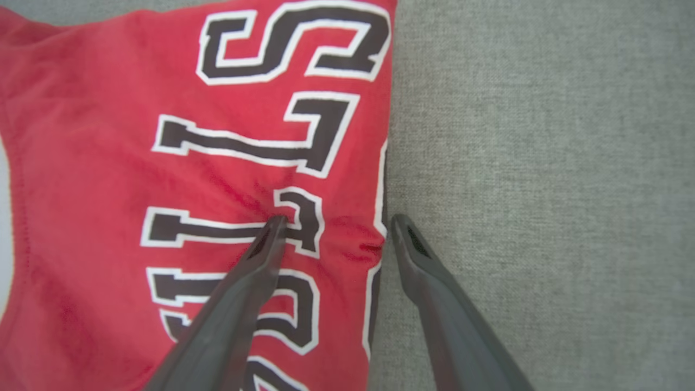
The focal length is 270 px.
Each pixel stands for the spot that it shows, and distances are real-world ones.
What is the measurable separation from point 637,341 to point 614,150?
0.222 feet

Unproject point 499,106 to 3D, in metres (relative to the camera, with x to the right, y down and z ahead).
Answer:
(0.055, -0.040, 0.096)

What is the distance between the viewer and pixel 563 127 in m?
0.092

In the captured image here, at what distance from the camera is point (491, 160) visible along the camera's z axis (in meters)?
0.096

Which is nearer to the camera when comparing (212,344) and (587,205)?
(212,344)

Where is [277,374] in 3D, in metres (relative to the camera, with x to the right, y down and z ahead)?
(-0.026, 0.059, 0.096)

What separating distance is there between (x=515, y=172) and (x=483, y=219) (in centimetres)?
2.0

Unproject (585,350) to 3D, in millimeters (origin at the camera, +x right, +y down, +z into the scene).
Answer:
(85, 48, 91)

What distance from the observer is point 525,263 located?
94mm

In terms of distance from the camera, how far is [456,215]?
9.8cm

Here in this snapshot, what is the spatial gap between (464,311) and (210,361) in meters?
0.060

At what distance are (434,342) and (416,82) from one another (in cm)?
9.1

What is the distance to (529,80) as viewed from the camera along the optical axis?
0.310ft

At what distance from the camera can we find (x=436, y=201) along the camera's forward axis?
99 millimetres

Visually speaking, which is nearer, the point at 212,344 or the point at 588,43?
the point at 212,344

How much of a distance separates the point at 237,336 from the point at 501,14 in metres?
0.141

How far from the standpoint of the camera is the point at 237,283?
7.3 centimetres

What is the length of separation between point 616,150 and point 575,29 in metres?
0.047

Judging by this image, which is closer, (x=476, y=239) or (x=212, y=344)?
(x=212, y=344)

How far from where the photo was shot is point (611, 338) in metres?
0.089

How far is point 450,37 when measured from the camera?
101 mm
